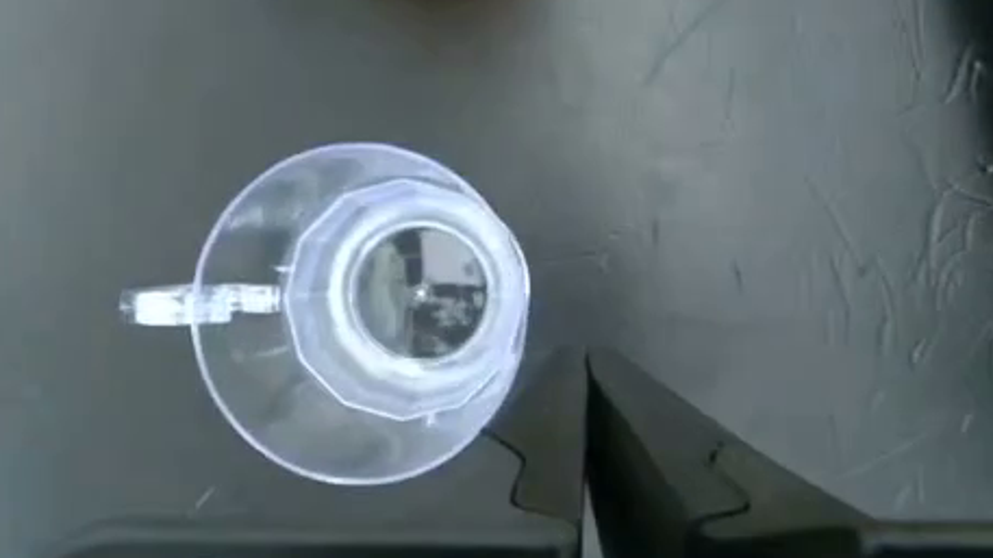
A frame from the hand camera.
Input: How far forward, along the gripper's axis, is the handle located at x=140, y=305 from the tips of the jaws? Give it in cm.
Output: approx. 12.1 centimeters
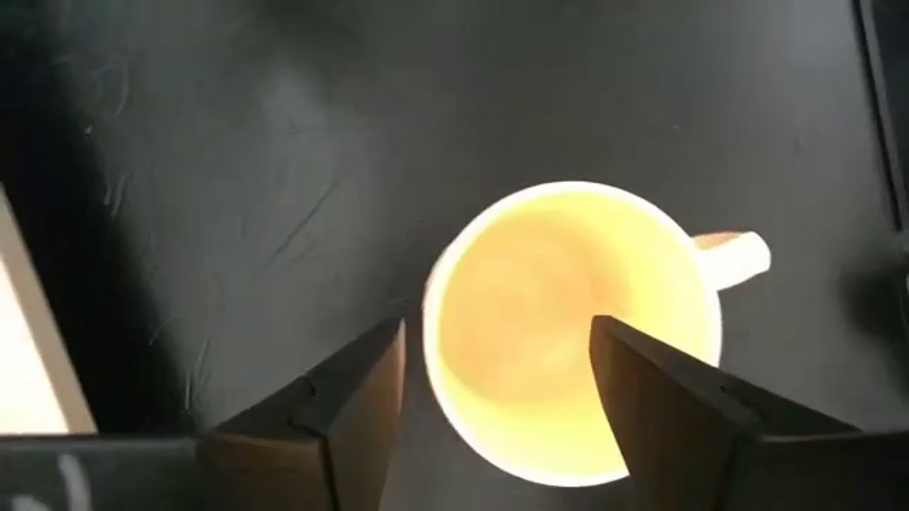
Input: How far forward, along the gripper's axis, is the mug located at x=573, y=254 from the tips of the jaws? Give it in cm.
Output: approx. 10.5 centimeters
